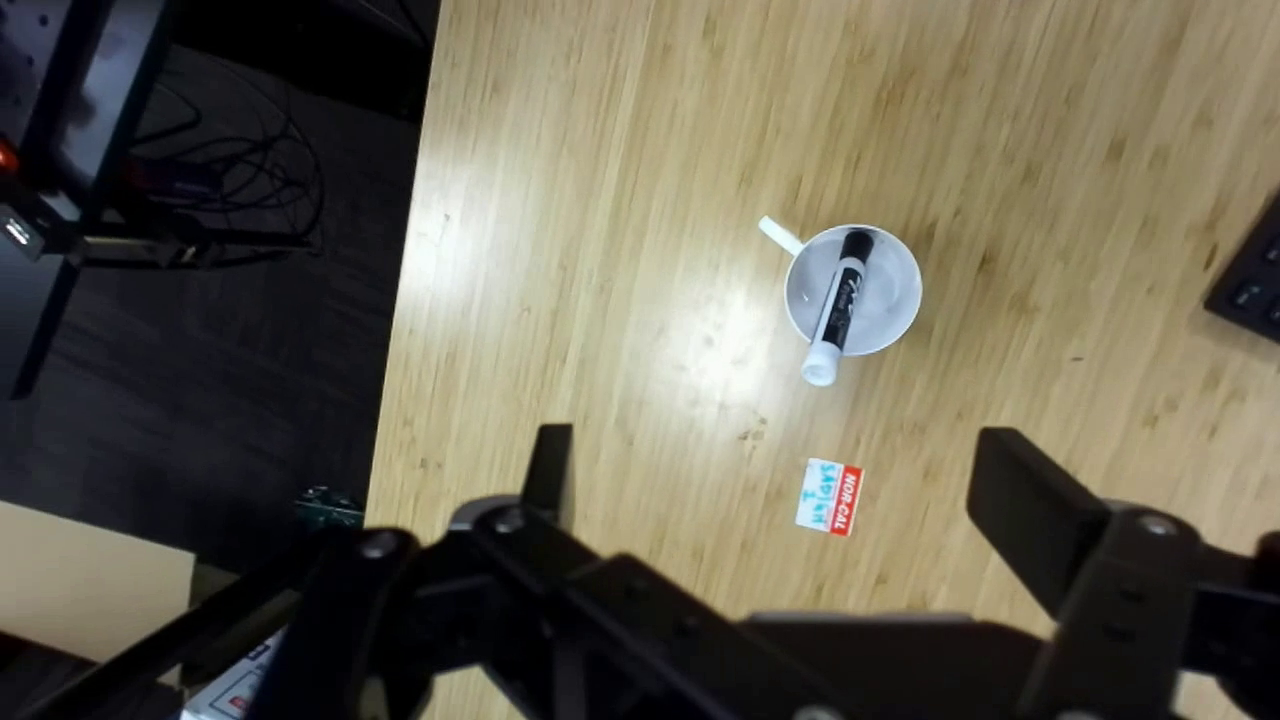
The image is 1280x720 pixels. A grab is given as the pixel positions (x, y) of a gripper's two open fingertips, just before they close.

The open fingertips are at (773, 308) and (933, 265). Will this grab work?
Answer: Yes

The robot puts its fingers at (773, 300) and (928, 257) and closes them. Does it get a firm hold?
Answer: Yes

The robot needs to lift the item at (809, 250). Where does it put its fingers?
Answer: [[776, 313], [931, 262]]

